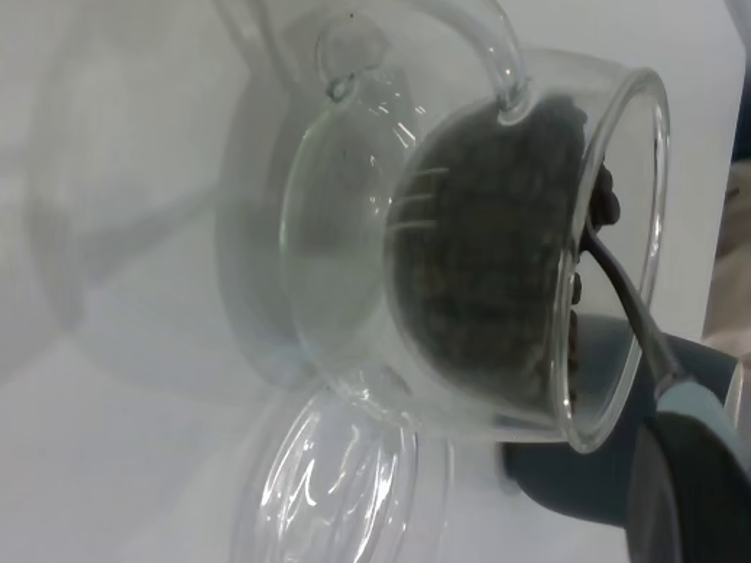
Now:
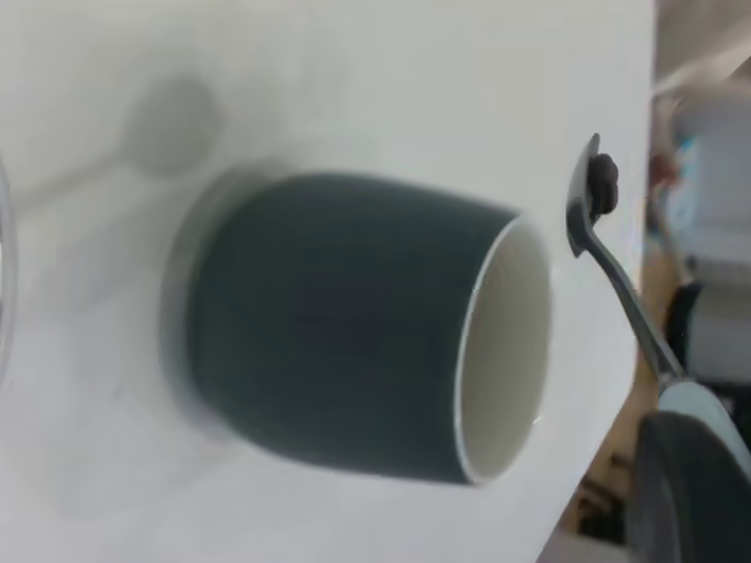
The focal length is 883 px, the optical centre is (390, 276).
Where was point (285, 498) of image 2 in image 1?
[518, 556]
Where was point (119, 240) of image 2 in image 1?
hidden
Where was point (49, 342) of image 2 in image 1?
hidden
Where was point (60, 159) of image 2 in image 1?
hidden
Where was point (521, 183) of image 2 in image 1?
hidden
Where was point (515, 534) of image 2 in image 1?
out of view
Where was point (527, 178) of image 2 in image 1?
hidden
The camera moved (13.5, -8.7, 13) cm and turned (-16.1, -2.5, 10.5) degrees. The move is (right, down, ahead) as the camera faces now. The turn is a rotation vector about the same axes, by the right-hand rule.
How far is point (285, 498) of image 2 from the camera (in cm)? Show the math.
In image 1: (518, 556)
Lens distortion: small
Without the rotation = (518, 556) rotated by (16.1, 2.5, -10.5) degrees = (576, 271)
Disparity in x = 576 - 285 = 291 px
Pixels from centre = 576 - 390 = 186 px
Depth = (focal length * move right - pixels from centre * move ahead) / disparity = (883 * 13.5 - 186 * 13) / 291 = (11920.5 - 2418) / 291 = 9502.5 / 291 = 32.7 cm
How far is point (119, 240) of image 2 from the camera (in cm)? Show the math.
In image 1: hidden, so can't triangulate
Depth by eye ≈ 24.1 cm
